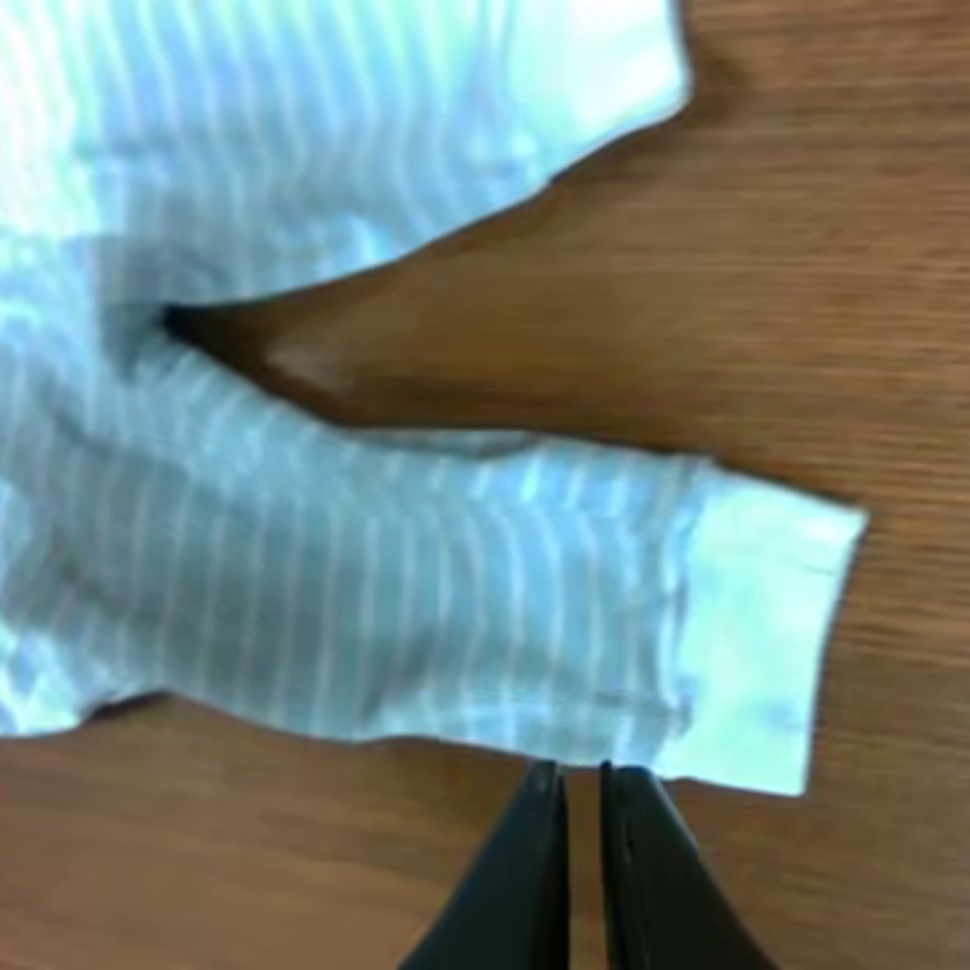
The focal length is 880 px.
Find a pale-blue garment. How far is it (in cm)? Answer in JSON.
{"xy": [52, 165], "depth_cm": 21.8}
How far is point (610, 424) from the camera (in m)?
0.199
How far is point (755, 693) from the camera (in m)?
0.199
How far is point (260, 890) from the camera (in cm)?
25.2
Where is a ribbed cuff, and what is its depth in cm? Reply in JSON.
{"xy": [777, 537], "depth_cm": 19.2}
